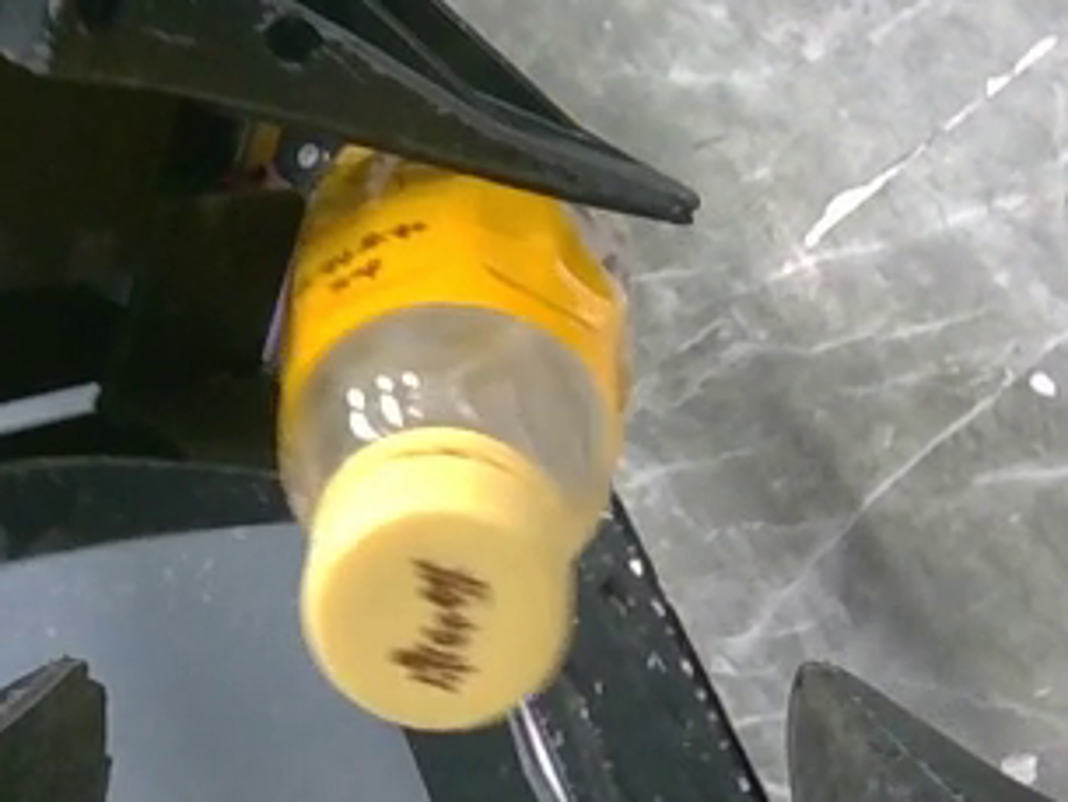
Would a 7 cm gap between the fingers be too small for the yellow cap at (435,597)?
no
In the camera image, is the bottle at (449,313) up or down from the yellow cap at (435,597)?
up
